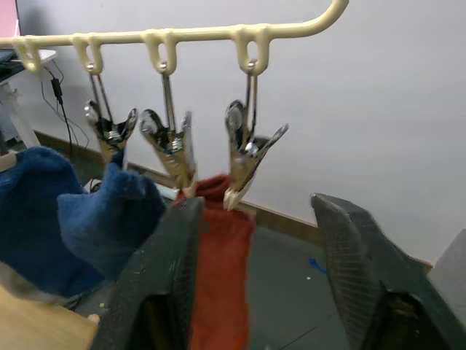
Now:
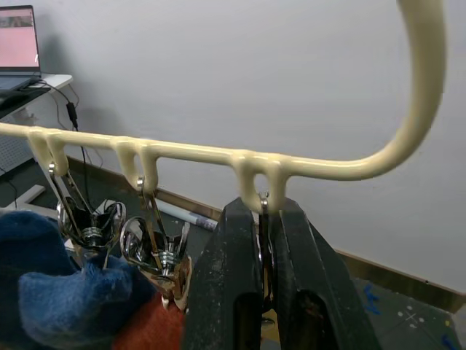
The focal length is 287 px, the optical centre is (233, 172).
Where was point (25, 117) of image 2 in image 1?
[8, 92]
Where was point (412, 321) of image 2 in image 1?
hidden
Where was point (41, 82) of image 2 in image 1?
hidden
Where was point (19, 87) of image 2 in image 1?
[1, 61]
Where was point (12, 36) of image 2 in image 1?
out of view
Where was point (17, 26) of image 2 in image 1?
out of view
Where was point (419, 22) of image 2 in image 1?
out of view
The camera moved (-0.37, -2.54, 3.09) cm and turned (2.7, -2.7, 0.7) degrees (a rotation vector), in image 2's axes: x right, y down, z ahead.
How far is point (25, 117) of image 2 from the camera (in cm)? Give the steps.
In image 1: (8, 92)
Lens distortion: small
Without the rotation = (8, 92) rotated by (-2.7, 2.7, -0.7) degrees = (31, 111)
Parallax in x = 31 - 25 = 6 px, too small to triangulate
Estimated depth ~ 91.2 cm
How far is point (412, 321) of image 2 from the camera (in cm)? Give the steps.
In image 1: hidden, so can't triangulate
Estimated depth ~ 93.3 cm
